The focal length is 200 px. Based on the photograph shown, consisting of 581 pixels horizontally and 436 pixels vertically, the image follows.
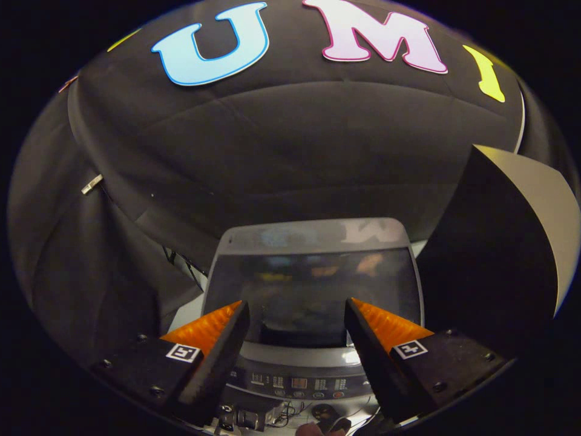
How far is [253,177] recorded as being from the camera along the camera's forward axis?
0.453 metres

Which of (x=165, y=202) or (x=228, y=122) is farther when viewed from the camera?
(x=165, y=202)

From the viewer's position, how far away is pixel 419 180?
1.329ft

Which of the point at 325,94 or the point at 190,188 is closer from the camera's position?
the point at 325,94

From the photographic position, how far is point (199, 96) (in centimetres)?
28.8

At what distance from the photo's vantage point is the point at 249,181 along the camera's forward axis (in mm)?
461

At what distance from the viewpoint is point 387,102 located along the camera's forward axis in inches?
11.14

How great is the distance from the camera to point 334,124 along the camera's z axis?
341 mm

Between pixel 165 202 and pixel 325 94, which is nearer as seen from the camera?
pixel 325 94

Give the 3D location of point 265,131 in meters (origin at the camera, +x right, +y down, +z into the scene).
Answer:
(-0.052, -0.205, 0.363)

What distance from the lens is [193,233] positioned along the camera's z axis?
606mm

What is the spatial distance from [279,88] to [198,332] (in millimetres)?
406

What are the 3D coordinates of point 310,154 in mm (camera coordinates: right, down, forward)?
(41, -156, 398)

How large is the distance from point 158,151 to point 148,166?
0.071m

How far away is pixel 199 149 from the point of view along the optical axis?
39.5 cm

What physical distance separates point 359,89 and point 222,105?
0.272 m

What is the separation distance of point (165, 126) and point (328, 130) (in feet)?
1.232

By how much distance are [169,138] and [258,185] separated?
0.272 meters

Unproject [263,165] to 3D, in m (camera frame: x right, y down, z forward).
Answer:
(-0.062, -0.138, 0.426)

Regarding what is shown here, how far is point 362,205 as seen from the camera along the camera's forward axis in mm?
482

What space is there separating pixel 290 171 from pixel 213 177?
0.195 metres
